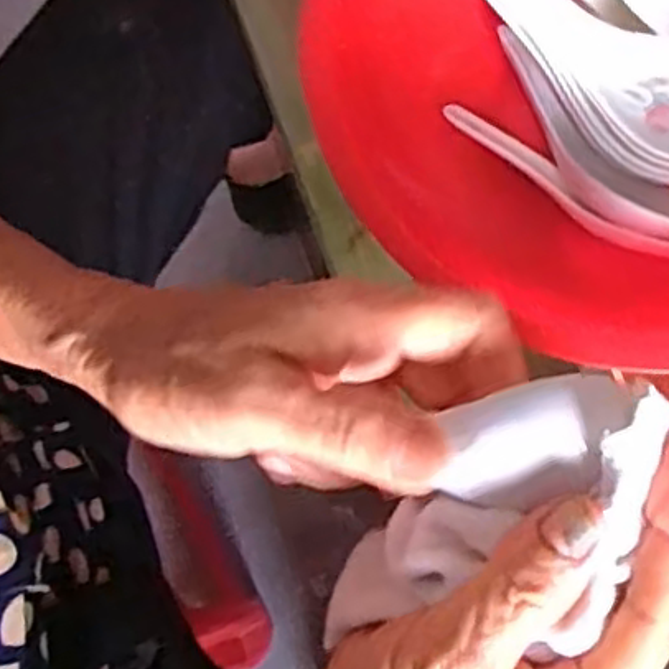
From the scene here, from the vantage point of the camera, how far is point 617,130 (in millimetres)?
393

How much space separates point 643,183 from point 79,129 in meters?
0.302

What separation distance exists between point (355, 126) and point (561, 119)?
0.089m

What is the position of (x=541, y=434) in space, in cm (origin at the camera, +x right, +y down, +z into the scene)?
(5.4, 2.6, 25.2)

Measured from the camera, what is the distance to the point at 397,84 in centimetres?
39.5

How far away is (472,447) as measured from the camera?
25.7 cm

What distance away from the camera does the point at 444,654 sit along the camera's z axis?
248mm

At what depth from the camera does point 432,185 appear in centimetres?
40.3

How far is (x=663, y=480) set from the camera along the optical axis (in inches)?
9.59

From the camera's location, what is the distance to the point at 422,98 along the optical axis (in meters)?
0.399

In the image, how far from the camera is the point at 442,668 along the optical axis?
0.248 meters

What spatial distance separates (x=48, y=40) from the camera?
53.6 centimetres

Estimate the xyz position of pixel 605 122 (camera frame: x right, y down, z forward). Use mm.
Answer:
(114, -89, 395)

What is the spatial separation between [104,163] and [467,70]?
0.717ft

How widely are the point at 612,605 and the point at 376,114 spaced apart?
223mm

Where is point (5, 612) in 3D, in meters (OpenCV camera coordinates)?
(-0.116, 0.098, 0.361)

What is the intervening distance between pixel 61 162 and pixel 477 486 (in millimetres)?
354
